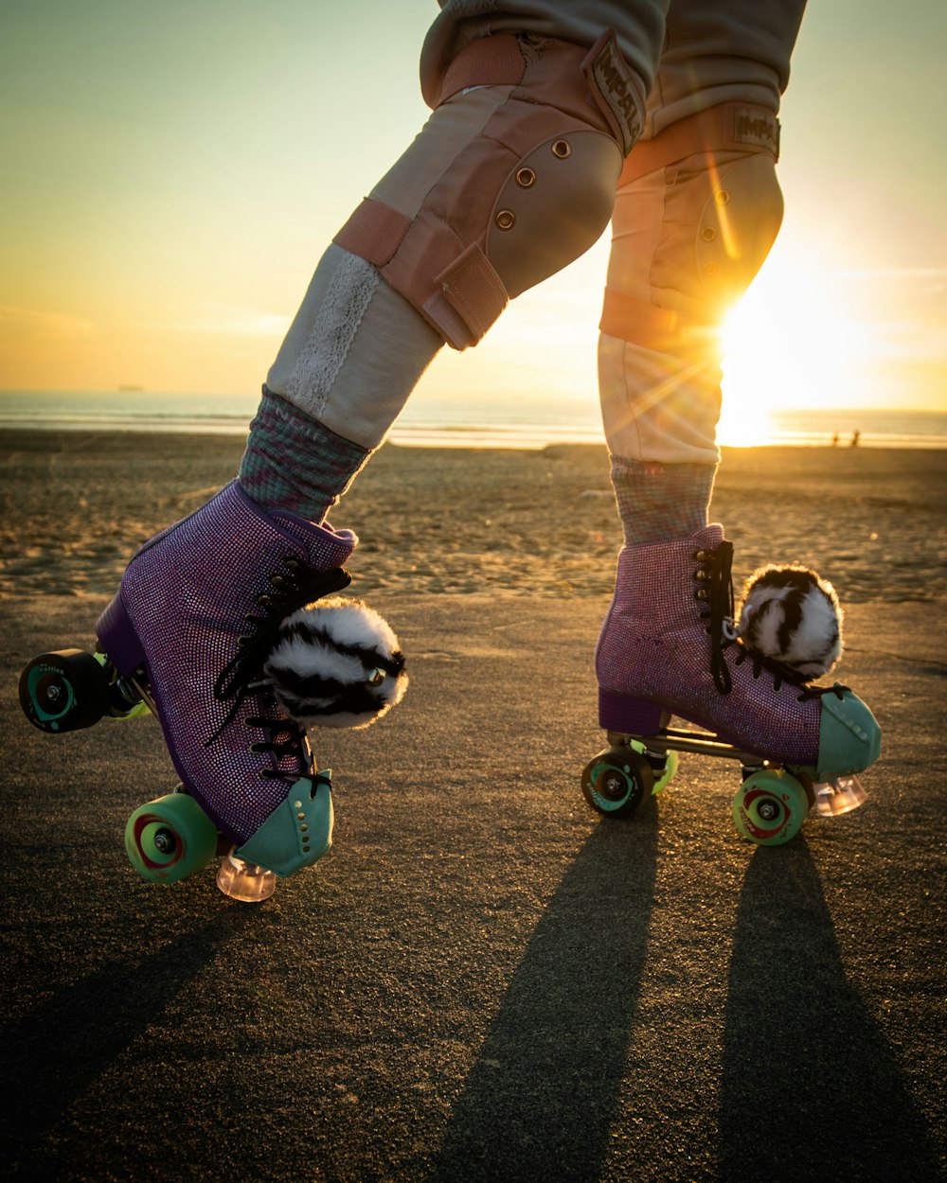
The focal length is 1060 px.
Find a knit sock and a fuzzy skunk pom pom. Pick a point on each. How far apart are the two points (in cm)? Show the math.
Knit sock: pixel (296, 460), depth ≈ 75.9 cm
Fuzzy skunk pom pom: pixel (336, 665), depth ≈ 77.6 cm
Offset across the image ≈ 15.0 cm
Depth offset = 77.6 - 75.9 = 1.7 cm
Straight-line distance = sqrt(offset across the image^2 + depth offset^2) = sqrt(15.0^2 + 1.7^2) = 15.1 cm
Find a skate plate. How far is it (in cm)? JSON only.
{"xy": [752, 803], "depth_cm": 93.2}
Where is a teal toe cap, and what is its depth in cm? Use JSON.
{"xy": [294, 828], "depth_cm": 77.1}
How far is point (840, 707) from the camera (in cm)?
93.9
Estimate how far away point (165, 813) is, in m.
0.79
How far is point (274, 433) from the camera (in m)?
0.76
